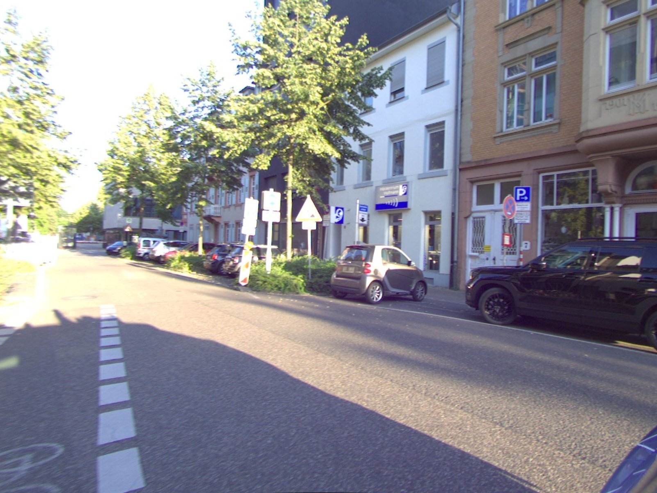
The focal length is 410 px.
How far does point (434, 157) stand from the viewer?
20.7 metres

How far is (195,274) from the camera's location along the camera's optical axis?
61.0 ft

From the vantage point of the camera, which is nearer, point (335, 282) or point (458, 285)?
point (335, 282)

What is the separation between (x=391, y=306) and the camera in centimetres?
991

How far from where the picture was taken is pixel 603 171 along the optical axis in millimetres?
10632

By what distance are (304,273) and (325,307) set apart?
187 inches

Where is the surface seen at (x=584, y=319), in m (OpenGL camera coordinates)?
(4.37, -1.19, -7.04)

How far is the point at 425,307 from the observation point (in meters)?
10.1

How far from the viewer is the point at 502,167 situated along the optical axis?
548 inches

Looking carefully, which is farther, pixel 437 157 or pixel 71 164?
pixel 437 157

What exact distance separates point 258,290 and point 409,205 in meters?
7.64

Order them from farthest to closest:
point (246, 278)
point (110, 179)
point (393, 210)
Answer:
point (110, 179) → point (393, 210) → point (246, 278)

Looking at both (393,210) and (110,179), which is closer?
(393,210)

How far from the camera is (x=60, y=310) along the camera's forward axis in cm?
810

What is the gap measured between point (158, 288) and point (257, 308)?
4993 mm

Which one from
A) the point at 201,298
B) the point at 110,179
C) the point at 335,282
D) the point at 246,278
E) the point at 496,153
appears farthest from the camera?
the point at 110,179

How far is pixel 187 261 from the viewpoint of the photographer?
2129 centimetres

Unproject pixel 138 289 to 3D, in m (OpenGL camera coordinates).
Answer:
(-5.45, -1.20, -11.67)

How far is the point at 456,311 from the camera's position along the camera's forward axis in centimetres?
953

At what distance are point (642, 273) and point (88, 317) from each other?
9.43 m

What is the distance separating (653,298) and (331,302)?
6.19m

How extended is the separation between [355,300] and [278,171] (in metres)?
17.5

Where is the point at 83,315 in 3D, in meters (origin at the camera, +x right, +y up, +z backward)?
(-4.61, -1.24, -7.61)
